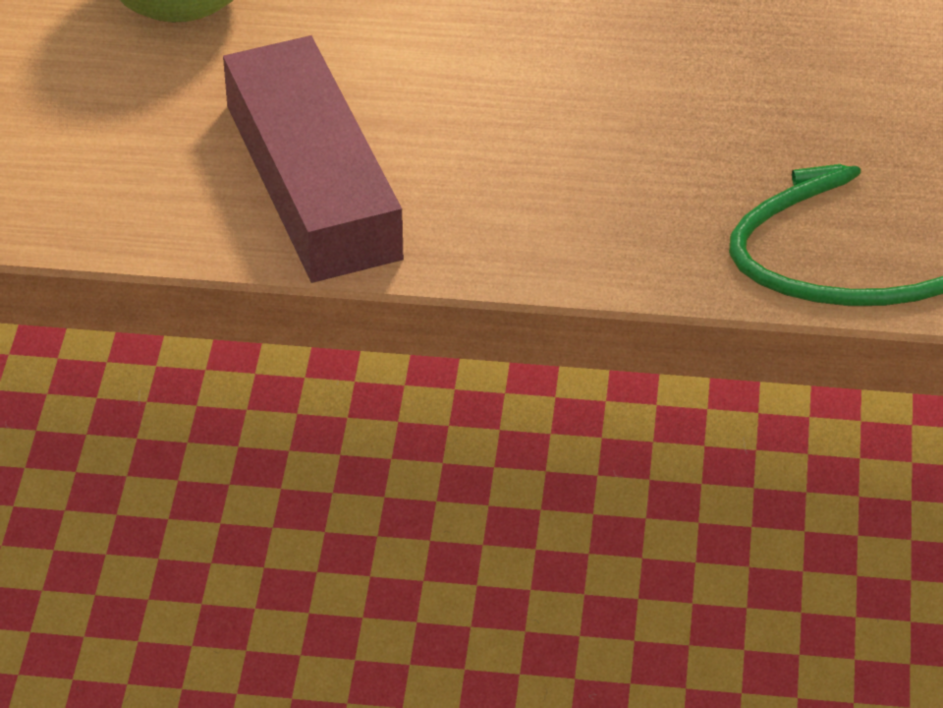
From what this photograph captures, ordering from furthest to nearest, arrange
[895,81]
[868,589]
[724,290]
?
[868,589]
[895,81]
[724,290]

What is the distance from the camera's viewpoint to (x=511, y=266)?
1026 mm

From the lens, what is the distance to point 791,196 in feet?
3.423

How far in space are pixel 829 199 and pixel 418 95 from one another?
160mm

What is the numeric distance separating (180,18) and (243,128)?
0.064 meters

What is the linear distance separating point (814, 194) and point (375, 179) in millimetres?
159

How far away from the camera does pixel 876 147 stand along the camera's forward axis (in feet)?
3.511

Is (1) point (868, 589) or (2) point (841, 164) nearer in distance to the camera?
(2) point (841, 164)

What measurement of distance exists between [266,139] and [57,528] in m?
0.807

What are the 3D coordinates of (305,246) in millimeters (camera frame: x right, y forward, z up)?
(-58, 1013, 37)

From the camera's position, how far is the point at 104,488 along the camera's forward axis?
1825 millimetres

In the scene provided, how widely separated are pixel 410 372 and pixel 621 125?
827 mm

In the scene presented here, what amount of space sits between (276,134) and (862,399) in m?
0.903

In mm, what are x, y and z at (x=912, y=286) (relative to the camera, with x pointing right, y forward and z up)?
(153, 1009, 23)

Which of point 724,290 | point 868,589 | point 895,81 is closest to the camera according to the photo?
point 724,290

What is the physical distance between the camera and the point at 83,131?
3.539 feet

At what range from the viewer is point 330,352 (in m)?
1.909

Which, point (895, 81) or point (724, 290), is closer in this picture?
point (724, 290)

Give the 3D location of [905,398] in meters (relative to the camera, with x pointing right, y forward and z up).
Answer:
(0.280, 1.877, -0.029)

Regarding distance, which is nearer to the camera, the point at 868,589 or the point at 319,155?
the point at 319,155

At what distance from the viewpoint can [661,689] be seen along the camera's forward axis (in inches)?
67.31

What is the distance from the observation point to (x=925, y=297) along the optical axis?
1010 mm

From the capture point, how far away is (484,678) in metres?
1.716
